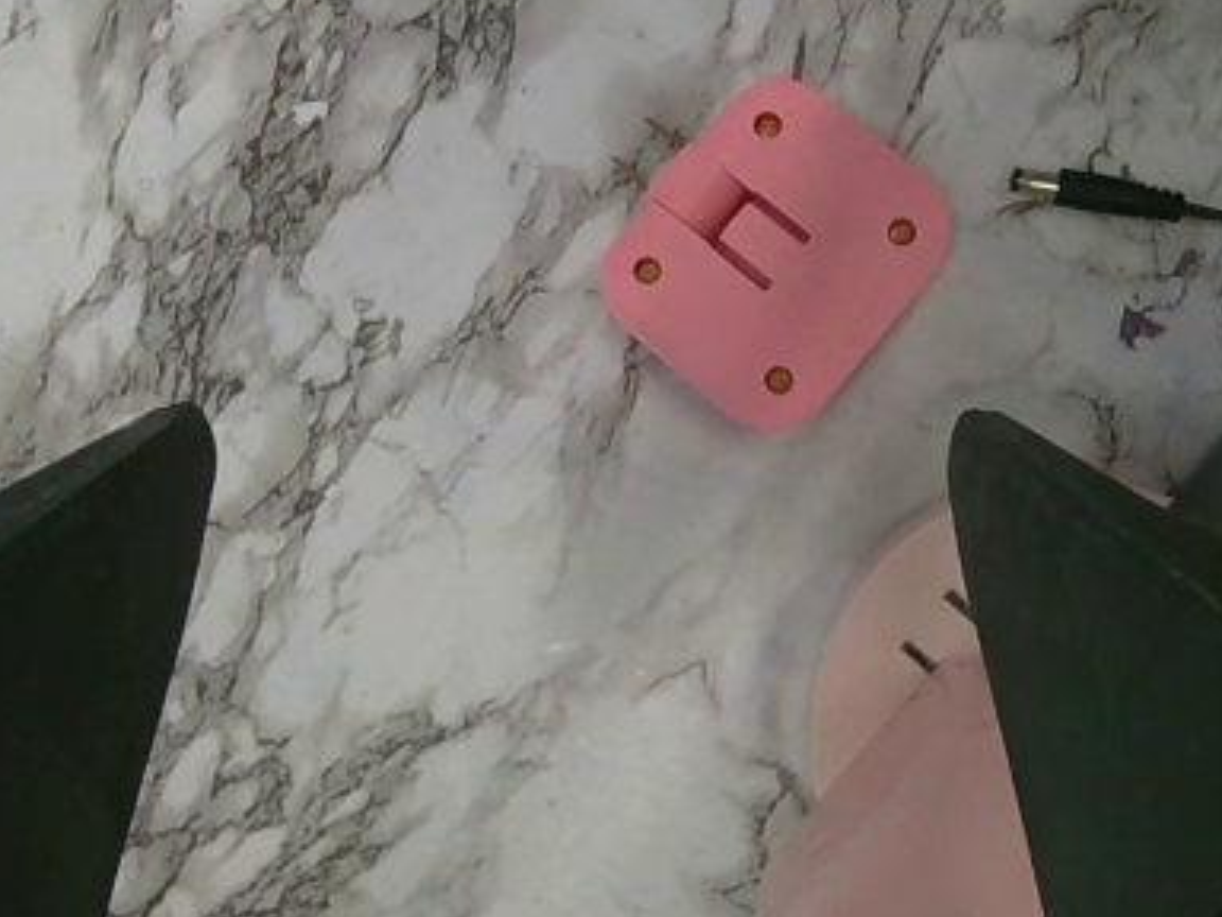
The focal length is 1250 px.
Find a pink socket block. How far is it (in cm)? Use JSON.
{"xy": [790, 234], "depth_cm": 26.3}
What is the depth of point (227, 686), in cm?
29.0
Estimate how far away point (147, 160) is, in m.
0.311
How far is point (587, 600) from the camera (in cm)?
27.8
